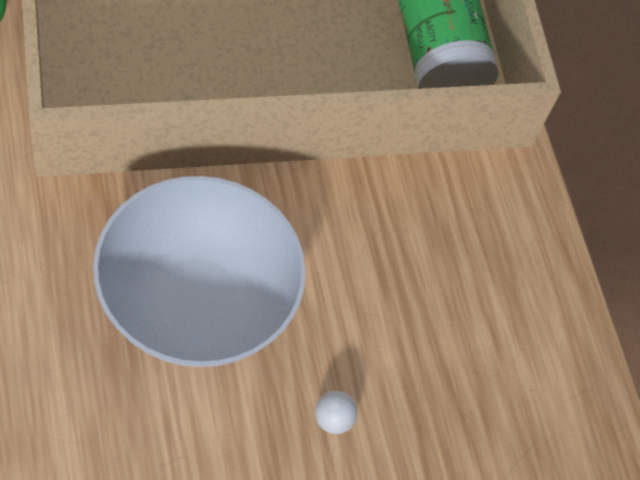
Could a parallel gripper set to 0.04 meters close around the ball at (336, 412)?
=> yes
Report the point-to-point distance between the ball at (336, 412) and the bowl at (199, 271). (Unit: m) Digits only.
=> 0.146
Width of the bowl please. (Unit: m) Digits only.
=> 0.141
